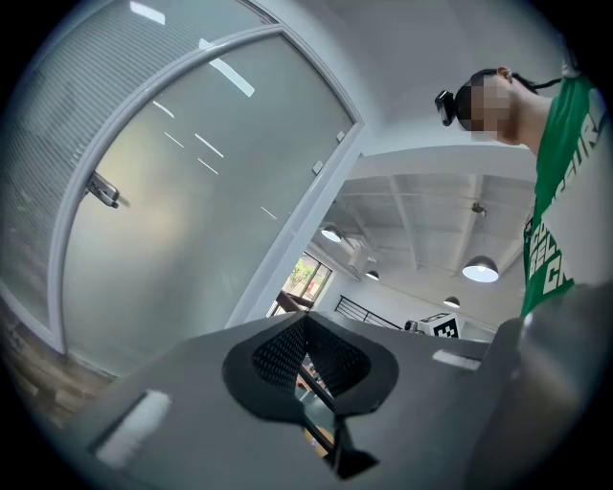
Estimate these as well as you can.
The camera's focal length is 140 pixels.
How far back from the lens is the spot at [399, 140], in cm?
Roughly 79.7 cm from the viewpoint.
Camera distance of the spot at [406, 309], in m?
About 4.375 m from the camera.
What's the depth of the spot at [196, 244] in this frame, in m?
Looks like 0.505 m.
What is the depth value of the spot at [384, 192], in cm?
That's 257.7 cm.
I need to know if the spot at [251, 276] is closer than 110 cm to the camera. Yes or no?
yes
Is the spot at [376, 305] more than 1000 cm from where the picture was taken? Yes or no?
no
